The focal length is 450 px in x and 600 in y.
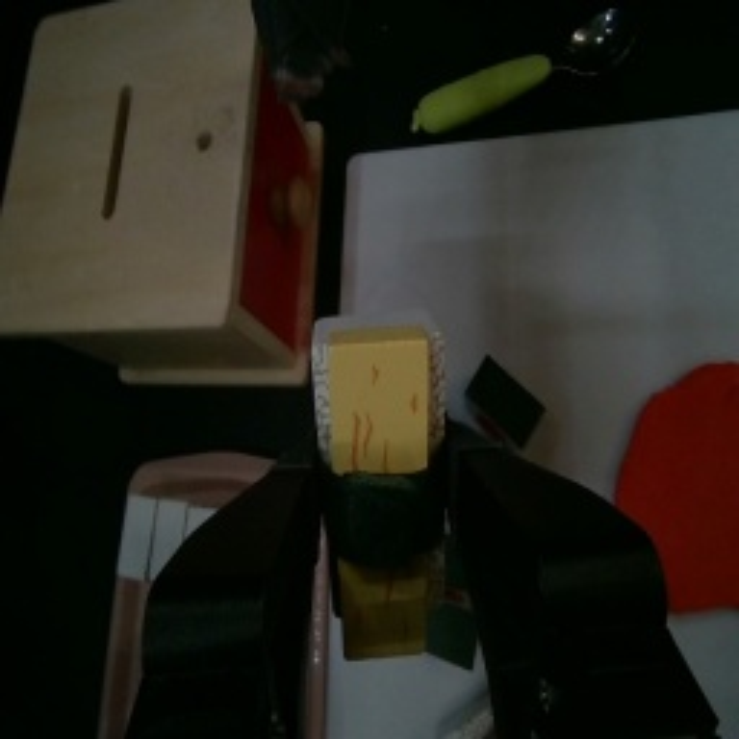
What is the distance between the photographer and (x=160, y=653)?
6.9 centimetres

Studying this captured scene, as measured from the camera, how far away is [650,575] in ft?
0.237

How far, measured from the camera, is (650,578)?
0.237ft

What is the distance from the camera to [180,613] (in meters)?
0.070

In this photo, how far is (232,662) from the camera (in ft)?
0.228

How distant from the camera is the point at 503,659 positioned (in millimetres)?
102
